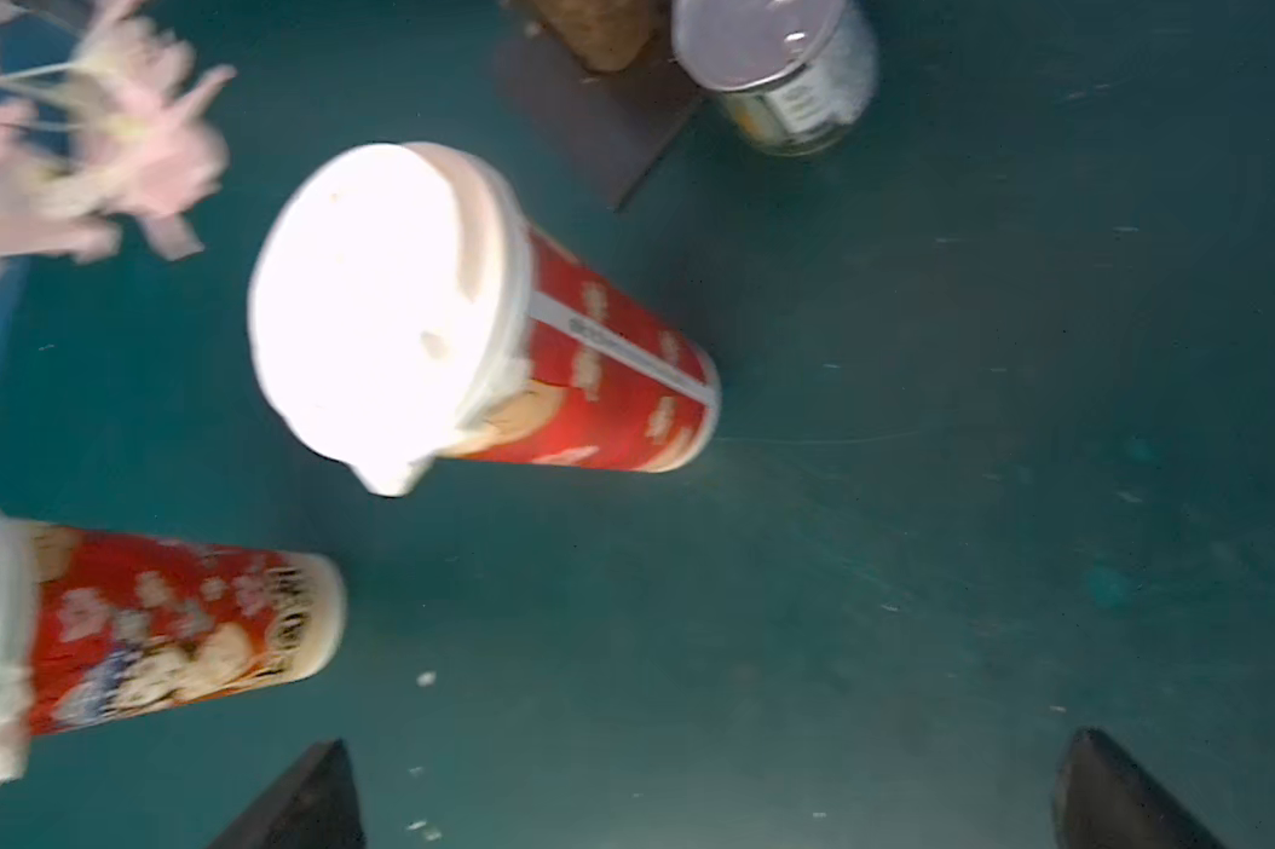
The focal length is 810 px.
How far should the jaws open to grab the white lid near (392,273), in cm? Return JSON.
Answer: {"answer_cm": 9.6}
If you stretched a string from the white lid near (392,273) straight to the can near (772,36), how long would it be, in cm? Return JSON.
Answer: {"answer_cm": 18.3}
